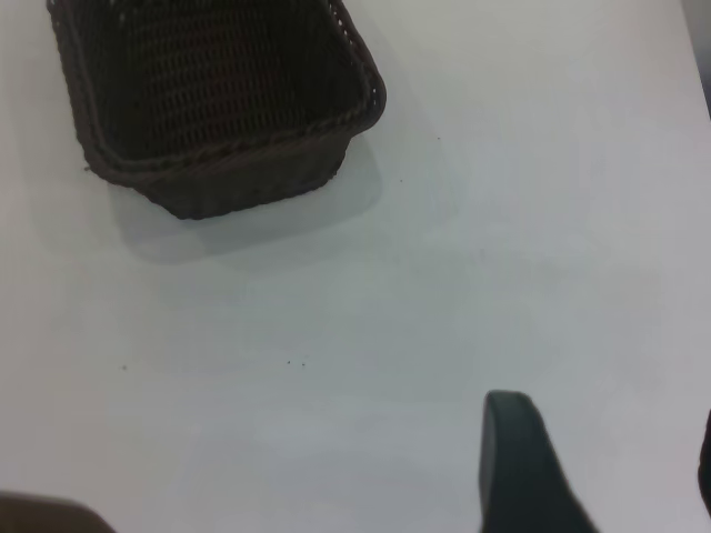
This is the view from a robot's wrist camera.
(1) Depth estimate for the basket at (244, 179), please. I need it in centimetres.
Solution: 45.7 centimetres
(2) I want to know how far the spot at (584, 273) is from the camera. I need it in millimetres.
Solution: 516 millimetres
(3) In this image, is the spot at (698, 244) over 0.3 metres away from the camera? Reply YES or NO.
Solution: YES
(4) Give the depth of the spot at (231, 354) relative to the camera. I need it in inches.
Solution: 18.2 inches
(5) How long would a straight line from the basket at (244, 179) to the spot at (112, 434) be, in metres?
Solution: 0.185 metres
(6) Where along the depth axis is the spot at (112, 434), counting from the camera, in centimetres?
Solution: 43.0 centimetres
